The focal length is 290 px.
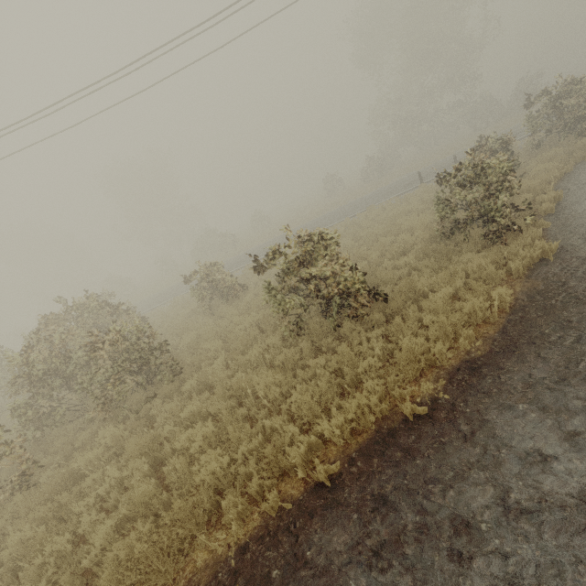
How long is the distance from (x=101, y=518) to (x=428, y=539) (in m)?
5.46

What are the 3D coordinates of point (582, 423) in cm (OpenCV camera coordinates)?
(361, 162, 365)

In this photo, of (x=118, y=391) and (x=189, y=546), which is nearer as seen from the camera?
(x=189, y=546)

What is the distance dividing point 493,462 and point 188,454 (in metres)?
4.94

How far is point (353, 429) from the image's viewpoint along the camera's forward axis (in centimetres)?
495

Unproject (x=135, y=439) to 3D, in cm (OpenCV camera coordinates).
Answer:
(-360, 335, 672)

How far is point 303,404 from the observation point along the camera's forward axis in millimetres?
5164

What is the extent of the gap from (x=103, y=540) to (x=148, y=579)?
1.09 meters

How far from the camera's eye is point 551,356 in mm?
4617

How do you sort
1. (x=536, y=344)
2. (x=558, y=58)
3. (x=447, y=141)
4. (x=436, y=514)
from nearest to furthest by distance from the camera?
(x=436, y=514)
(x=536, y=344)
(x=447, y=141)
(x=558, y=58)

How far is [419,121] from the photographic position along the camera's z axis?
31953 millimetres

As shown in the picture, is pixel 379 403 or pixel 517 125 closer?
pixel 379 403

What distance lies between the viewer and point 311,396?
17.7 ft

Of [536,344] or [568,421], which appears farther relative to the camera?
[536,344]

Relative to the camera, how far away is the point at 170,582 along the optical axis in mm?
4000

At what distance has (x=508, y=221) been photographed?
24.6 ft

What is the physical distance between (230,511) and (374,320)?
4696 mm

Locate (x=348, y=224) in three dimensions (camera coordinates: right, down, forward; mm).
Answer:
(3433, -4227, 18156)

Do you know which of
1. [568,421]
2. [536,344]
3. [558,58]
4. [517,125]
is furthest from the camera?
[558,58]

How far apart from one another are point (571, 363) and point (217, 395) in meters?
6.60

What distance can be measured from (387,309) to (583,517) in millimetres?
4415
